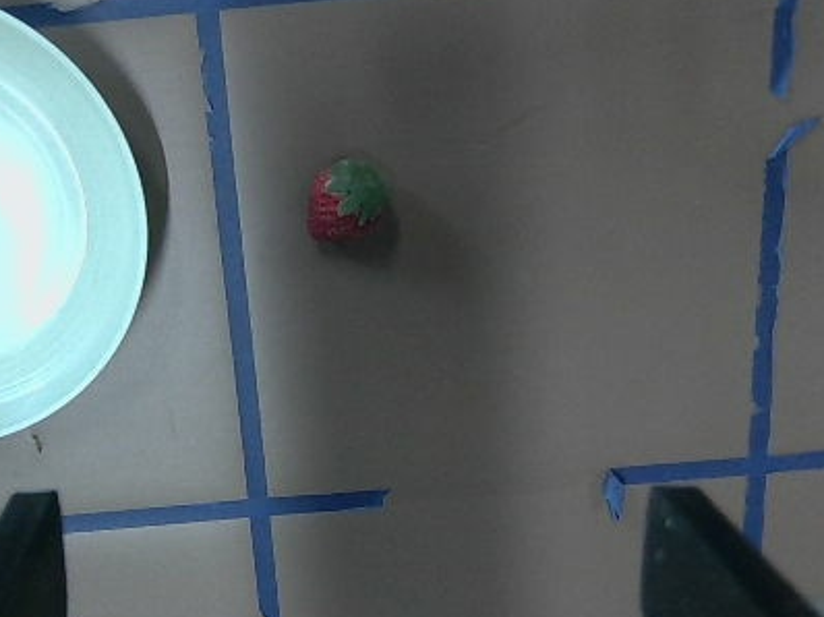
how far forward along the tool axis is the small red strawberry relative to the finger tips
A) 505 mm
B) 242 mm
B

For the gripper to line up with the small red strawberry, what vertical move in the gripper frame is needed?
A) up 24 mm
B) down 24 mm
A

